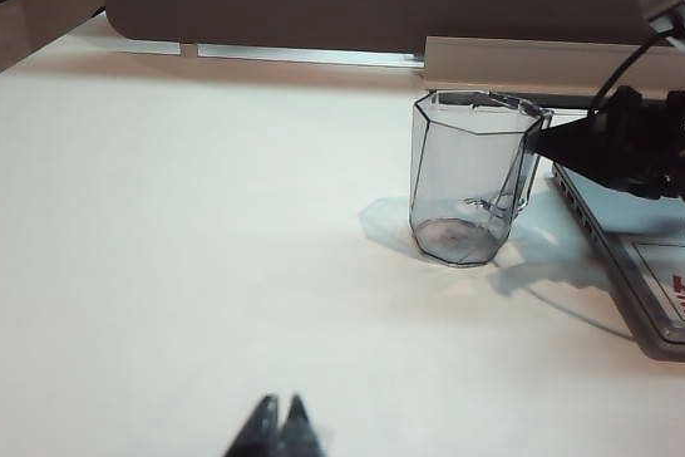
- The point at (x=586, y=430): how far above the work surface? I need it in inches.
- 0.0 inches.
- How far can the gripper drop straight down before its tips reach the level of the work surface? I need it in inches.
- 6.1 inches.
